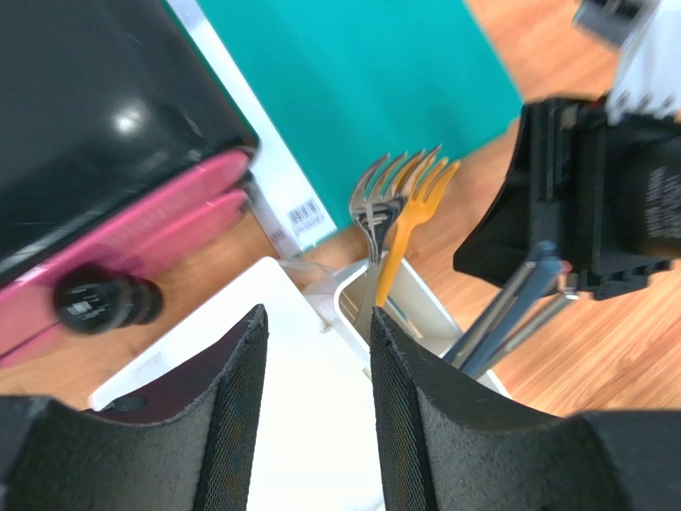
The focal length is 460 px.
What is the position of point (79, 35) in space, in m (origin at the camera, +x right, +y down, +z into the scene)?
(-0.098, -0.083, 0.168)

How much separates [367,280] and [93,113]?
14.1 cm

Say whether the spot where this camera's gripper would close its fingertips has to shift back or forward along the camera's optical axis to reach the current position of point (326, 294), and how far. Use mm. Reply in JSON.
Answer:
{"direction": "forward", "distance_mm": 90}

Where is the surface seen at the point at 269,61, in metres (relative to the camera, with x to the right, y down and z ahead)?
(-0.056, -0.152, 0.358)

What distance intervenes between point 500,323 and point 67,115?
0.629 ft

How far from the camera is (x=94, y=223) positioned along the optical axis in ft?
0.540

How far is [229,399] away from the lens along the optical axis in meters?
0.082

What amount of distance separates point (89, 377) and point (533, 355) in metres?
0.354

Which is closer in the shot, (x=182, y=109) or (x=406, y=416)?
(x=406, y=416)

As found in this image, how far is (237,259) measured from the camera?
35.3 cm

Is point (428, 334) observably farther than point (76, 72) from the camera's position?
Yes

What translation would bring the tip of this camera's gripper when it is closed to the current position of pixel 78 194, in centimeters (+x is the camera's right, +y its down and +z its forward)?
(-8.7, -4.2, 1.3)

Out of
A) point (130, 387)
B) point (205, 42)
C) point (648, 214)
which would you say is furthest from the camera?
point (205, 42)

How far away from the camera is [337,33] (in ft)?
1.223

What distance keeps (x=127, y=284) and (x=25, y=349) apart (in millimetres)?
129

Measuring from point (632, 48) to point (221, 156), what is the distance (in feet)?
0.631

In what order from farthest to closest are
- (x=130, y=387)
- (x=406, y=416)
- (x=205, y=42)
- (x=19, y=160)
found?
(x=205, y=42)
(x=130, y=387)
(x=19, y=160)
(x=406, y=416)

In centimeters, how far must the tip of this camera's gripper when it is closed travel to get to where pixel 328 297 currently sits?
8.5

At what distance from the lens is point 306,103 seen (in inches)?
14.26

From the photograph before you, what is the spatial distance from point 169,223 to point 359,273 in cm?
9.5

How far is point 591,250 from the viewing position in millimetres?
222

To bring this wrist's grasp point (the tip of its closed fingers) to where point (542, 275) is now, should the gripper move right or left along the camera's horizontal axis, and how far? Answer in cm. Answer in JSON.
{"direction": "right", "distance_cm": 8.4}

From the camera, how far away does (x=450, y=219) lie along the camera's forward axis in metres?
0.398

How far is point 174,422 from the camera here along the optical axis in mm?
57

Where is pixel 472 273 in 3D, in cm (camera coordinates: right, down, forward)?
(8.3, 1.2, 29.5)

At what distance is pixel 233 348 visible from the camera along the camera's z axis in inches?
4.10

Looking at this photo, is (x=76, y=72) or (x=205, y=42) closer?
(x=76, y=72)
